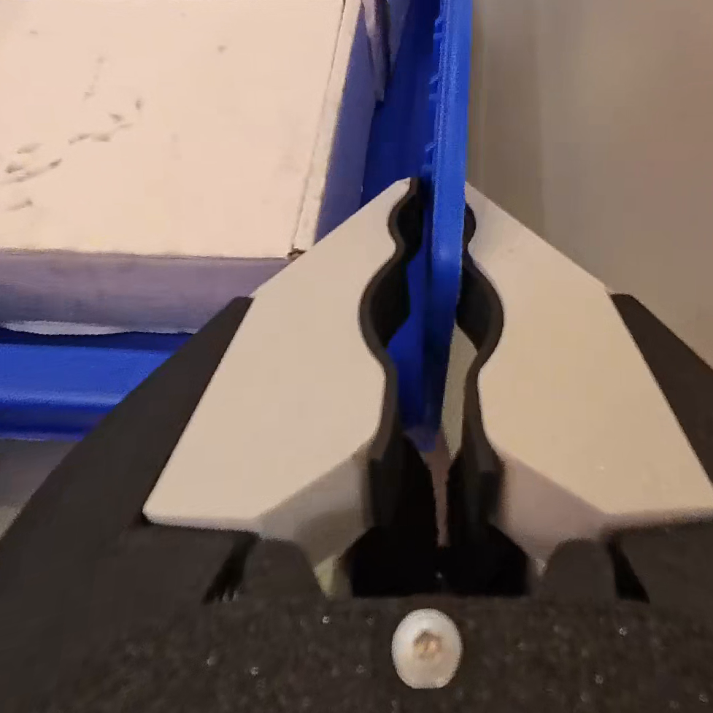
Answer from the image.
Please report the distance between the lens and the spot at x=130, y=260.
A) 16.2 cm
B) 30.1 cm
A
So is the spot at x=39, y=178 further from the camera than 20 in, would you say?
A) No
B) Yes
A
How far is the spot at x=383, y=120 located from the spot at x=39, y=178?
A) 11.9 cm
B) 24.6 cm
A
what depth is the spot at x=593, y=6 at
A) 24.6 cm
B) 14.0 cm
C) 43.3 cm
A
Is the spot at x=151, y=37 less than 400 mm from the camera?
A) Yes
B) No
A
